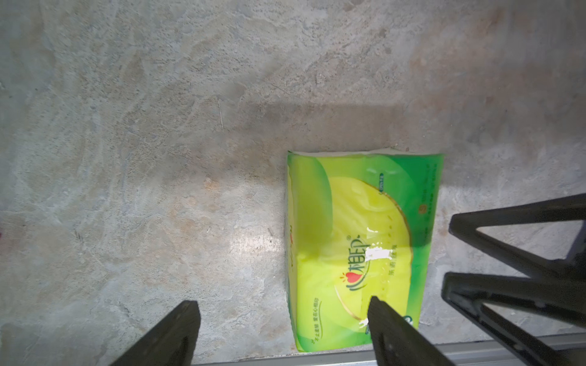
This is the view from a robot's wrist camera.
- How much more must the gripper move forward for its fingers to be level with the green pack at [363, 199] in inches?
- 1.8 inches forward.
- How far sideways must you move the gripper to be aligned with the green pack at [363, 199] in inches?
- Best guess: 1.8 inches right.
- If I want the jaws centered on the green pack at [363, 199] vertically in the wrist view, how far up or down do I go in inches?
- Offset is 1.1 inches up.
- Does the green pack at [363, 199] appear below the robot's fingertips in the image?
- No.
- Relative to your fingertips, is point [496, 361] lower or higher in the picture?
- Point [496, 361] is lower in the picture.
